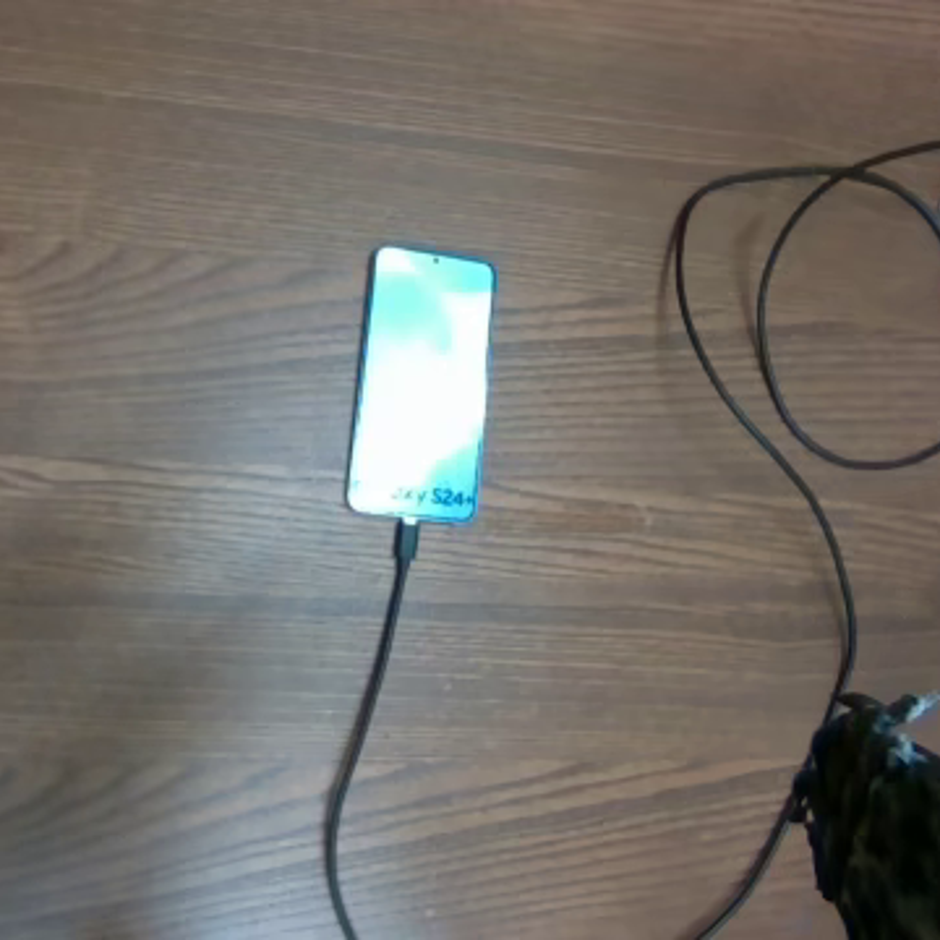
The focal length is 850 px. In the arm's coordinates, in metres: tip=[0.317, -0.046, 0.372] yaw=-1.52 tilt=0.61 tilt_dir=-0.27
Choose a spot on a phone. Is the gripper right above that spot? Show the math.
Phone: at (419, 421)
Where the gripper would land: (200, 613)
Error right in the image ≈ 0.120 m
Error up in the image ≈ 0.110 m
Image right, in the arm's axes = (cos(yaw), sin(yaw)) = (cos(-1.52), sin(-1.52)) = (0.051, -0.999)
Image up, in the arm's axes = (-sin(yaw), cos(yaw)) = (0.999, 0.051)
Move = error right × image right + error up × image up = 0.120 × (0.051, -0.999) + 0.110 × (0.999, 0.051) = (0.116, -0.114) m
Target = tip + move = (0.317, -0.046) + (0.116, -0.114) = (0.433, -0.160) m
Length of the move = √(0.116² + (-0.114)²) = 0.163 m
Lined up (within 0.02 m)? 0.163 ≥ 0.02, so no
